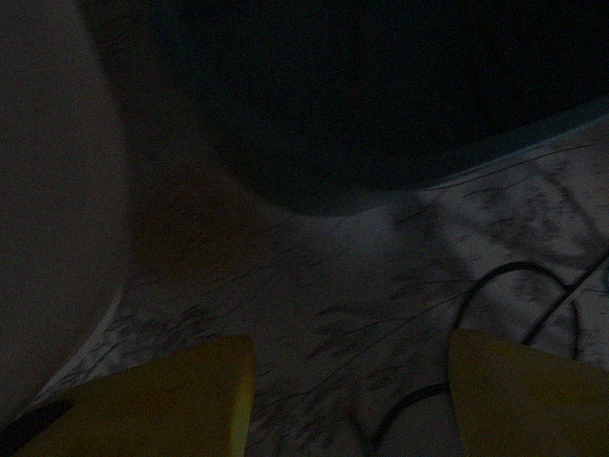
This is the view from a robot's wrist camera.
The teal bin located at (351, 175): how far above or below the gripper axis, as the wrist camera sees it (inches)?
1.6 inches up.
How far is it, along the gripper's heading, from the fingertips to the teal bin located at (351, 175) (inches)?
0.2 inches.
